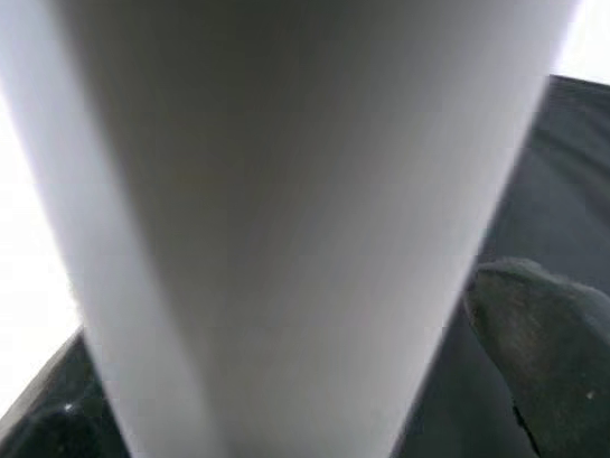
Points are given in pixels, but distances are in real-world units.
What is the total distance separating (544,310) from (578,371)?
1.1 cm

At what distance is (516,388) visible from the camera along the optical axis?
0.257 ft

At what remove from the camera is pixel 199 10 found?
0.127 ft

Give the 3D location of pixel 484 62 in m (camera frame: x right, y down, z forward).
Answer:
(0.028, -0.026, 0.072)

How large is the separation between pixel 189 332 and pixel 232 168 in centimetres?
2.6

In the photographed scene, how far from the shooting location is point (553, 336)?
0.072 meters

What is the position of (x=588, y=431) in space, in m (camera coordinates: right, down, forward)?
(0.040, 0.028, 0.064)

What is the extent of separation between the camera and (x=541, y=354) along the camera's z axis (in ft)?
0.241

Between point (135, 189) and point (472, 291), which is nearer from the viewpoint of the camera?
point (135, 189)

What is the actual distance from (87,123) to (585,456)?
76 millimetres

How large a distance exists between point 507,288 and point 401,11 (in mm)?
55

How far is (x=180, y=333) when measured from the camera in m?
0.061

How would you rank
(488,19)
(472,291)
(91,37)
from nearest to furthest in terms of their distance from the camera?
(91,37)
(488,19)
(472,291)

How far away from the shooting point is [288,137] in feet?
0.154

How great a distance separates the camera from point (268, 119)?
4.5 cm

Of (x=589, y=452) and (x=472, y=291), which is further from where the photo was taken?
(x=472, y=291)

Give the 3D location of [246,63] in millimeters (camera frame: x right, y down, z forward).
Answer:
(-5, -15, 43)

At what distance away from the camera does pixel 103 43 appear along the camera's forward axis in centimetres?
3.8

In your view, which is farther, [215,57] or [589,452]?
[589,452]

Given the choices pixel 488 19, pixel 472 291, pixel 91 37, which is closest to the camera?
pixel 91 37

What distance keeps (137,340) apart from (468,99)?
58 mm

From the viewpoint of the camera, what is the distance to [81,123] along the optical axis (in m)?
0.044
